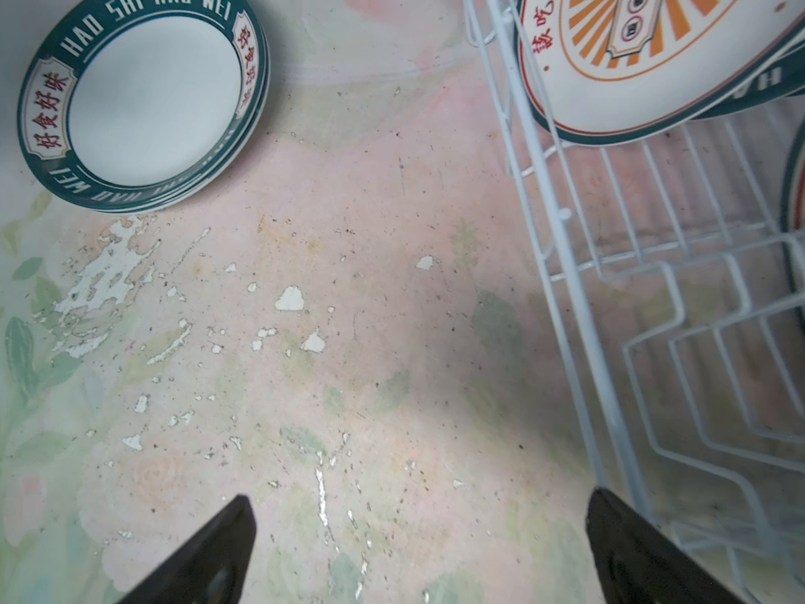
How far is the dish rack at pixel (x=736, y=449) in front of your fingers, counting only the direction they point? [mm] 83
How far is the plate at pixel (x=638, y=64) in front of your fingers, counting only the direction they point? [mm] 171
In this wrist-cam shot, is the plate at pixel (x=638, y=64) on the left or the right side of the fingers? right
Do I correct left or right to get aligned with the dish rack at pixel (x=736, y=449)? right
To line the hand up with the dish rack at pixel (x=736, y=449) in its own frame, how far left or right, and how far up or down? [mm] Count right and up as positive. [190, -68]
